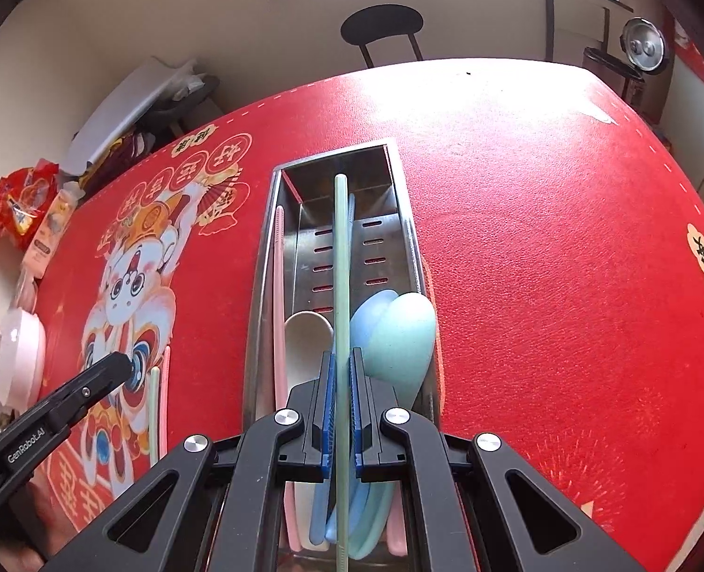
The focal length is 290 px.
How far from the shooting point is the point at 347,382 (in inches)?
4.53

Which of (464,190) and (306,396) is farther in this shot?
(464,190)

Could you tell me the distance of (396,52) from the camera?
828 mm

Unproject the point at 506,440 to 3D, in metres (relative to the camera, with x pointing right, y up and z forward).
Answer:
(0.087, -0.085, 0.128)

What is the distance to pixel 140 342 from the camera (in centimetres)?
22.7

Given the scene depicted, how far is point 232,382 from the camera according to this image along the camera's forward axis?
18.5cm

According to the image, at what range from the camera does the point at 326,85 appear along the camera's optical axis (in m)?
0.352

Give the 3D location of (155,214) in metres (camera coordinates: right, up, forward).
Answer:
(-0.266, 0.100, 0.320)

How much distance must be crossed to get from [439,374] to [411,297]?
0.057 metres

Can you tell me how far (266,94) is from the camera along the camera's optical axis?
3.144 ft

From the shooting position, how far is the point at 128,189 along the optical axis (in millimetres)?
406

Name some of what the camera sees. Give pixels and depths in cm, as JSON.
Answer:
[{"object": "metal tray", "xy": [263, 261], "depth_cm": 17.1}, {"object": "blue spoon", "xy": [361, 322], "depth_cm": 15.5}, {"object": "white spoon", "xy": [306, 349], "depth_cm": 16.4}, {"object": "pink chopstick", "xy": [278, 280], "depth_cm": 17.4}, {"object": "teal spoon", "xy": [400, 341], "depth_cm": 12.0}, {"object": "green chopstick", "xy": [340, 270], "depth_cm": 13.9}]

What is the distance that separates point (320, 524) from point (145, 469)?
17.8 centimetres

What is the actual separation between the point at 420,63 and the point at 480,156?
0.814ft

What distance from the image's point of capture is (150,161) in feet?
1.405

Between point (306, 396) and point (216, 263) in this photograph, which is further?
point (216, 263)

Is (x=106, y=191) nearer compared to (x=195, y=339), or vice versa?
(x=195, y=339)

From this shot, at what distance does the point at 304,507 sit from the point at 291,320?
0.109 meters
